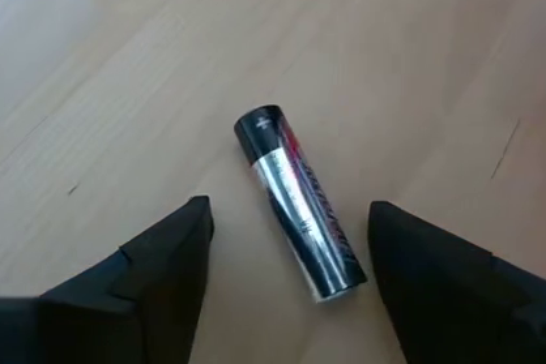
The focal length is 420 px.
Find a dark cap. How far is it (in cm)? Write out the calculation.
Pixel: (261, 133)
Edges: (239, 143), (282, 122)
Size in the image = √((282 − 239)² + (143 − 122)²) = 48 px
Physical size ≈ 1.1 cm
Depth = focal length × physical size ÷ size in the image = 420 × 1.1 ÷ 48 = 9.6 cm
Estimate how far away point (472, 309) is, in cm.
6.2
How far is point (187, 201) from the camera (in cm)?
10.3
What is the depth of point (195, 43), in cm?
12.3
